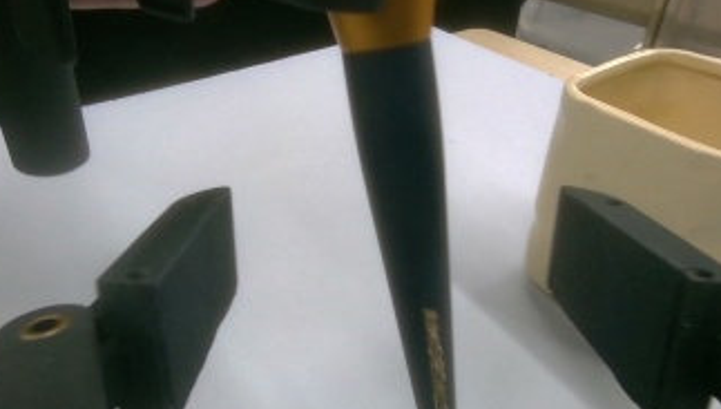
> Estimate the true distance between the handle near <402, 220> and point <565, 63>. Measure in cm.
54.3
> Calculate the distance from point <583, 77> to point <693, 334>. Measure in cm.
15.7
> What's the camera-distance offset of the handle near <402, 220> beyond point <693, 334>, in cm?
2.5
